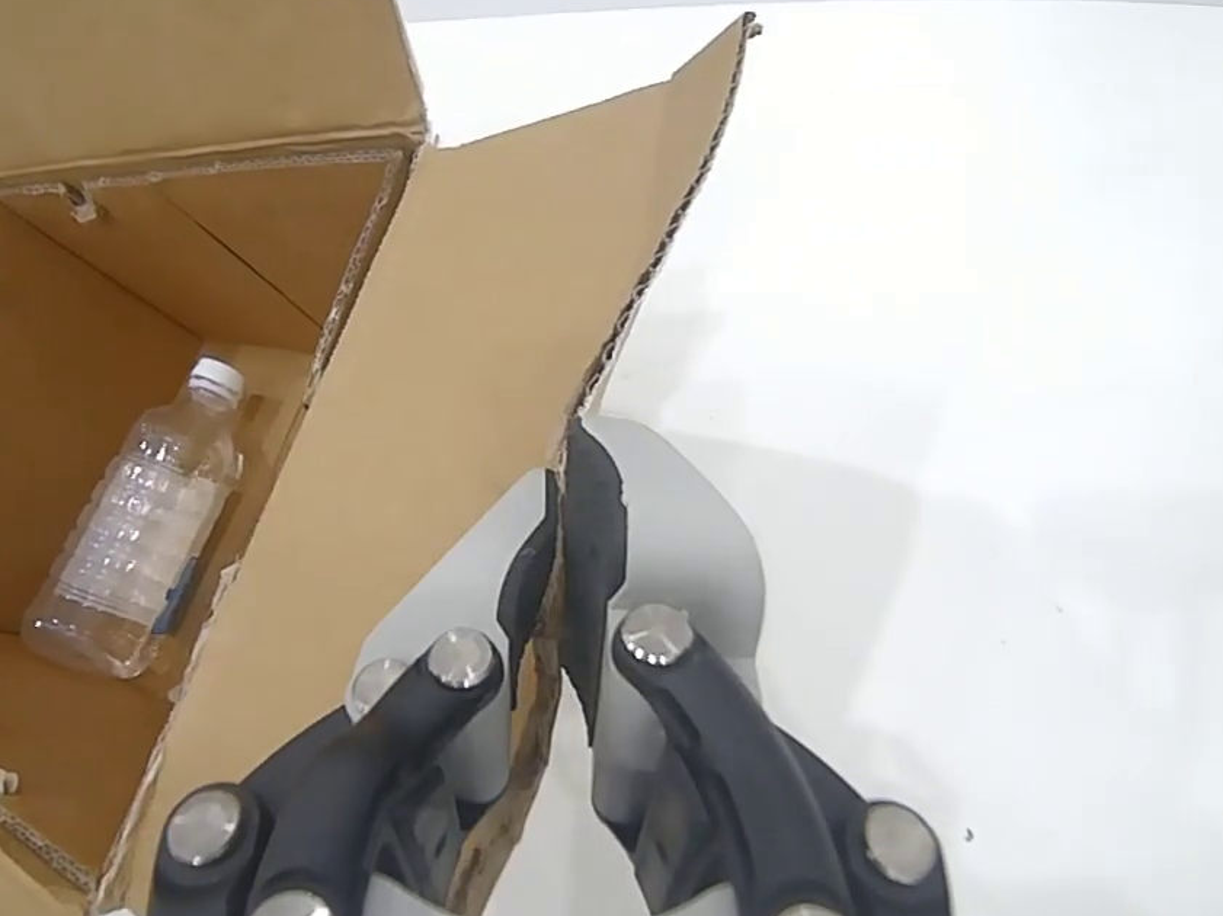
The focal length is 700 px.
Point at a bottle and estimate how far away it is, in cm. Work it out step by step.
Pixel: (111, 599)
Endpoints: (98, 488), (202, 546)
Apparent size = √((202 - 98)² + (546 - 488)²) = 119 px
Actual size ≈ 6.9 cm
Depth = focal length × actual size / apparent size = 700 × 6.9 / 119 = 40.6 cm
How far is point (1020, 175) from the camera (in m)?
0.304
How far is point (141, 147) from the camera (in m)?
0.286
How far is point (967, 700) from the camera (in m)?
0.247
